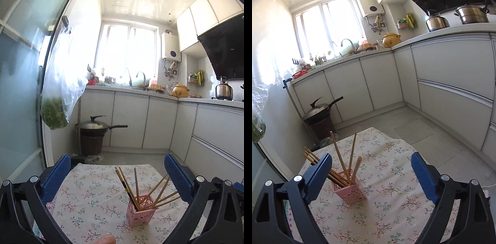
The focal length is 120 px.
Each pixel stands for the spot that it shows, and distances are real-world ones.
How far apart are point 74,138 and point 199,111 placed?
52.05 inches

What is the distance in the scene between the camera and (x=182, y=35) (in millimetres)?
1270

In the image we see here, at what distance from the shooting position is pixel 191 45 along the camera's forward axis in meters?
1.141

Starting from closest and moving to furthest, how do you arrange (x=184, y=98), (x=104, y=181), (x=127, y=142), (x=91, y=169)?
(x=104, y=181), (x=91, y=169), (x=184, y=98), (x=127, y=142)

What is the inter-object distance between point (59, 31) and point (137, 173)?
2.570 feet

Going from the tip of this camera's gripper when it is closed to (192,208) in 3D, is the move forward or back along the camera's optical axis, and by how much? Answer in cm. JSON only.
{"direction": "back", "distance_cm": 8.9}

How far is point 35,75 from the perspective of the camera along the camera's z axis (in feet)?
0.987

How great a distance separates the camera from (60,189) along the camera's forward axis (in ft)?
1.270

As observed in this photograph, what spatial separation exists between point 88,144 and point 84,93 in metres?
0.570

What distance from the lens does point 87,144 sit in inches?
41.86

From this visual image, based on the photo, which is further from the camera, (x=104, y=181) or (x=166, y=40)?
(x=166, y=40)

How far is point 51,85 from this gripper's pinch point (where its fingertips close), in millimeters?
300

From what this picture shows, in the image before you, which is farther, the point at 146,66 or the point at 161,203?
the point at 146,66

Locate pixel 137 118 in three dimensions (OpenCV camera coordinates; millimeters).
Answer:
(182, -40, 1338)

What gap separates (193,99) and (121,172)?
1071 millimetres

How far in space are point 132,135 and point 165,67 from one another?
1313mm

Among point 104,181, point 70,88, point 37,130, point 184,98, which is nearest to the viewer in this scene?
point 70,88

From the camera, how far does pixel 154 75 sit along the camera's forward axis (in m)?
1.831

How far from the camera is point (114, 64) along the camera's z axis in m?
1.822

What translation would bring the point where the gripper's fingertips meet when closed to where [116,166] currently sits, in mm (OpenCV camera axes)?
(-24, 224, 511)

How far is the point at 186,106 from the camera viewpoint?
1.161 m

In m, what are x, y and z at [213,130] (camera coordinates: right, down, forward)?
(0.758, 0.071, 0.729)

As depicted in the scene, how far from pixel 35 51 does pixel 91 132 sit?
32.27 inches

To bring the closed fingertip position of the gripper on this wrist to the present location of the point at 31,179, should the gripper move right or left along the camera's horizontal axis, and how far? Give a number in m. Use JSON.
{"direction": "left", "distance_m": 0.062}

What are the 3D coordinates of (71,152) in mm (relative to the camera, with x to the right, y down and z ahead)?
(-523, 313, 1092)

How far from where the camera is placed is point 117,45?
1.778 m
